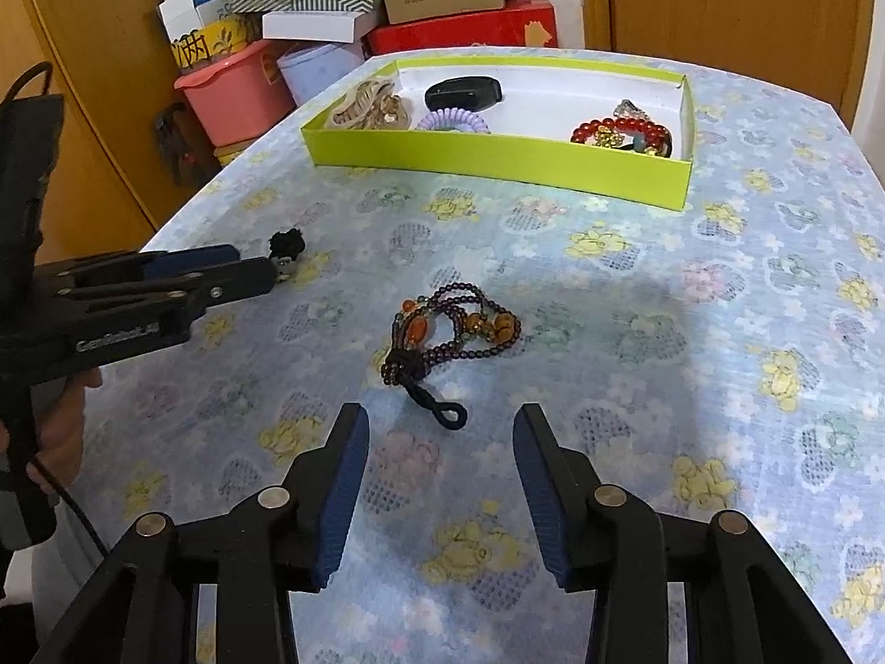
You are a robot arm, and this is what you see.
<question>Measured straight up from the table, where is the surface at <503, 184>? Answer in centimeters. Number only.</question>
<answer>0.0</answer>
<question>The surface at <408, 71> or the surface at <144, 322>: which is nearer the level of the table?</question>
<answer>surface at <408, 71></answer>
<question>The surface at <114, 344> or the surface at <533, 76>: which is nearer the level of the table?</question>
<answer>surface at <533, 76></answer>
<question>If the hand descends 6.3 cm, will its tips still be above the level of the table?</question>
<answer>no</answer>
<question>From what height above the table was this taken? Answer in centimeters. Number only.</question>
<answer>14.9</answer>
